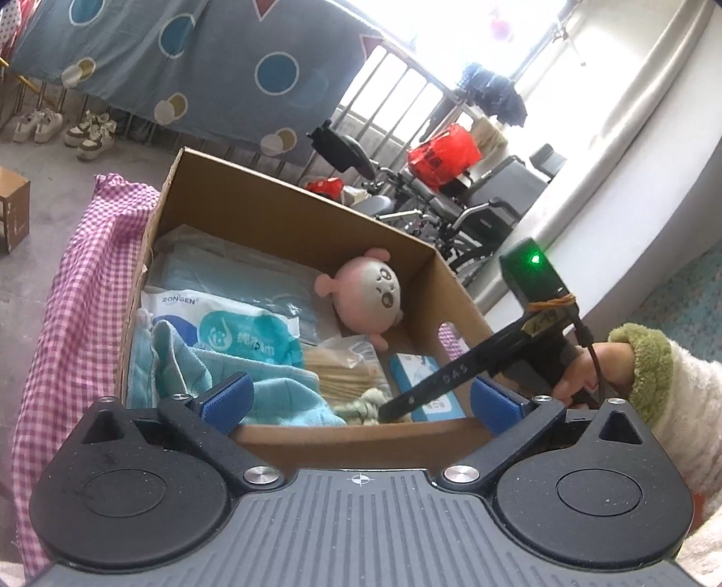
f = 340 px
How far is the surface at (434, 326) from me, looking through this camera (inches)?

18.6

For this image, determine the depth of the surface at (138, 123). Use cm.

123.1

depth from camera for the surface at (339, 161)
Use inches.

50.8

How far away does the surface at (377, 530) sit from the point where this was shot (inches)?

1.9

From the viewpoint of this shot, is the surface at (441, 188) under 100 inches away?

Yep

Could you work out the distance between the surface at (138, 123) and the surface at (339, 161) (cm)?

105.6

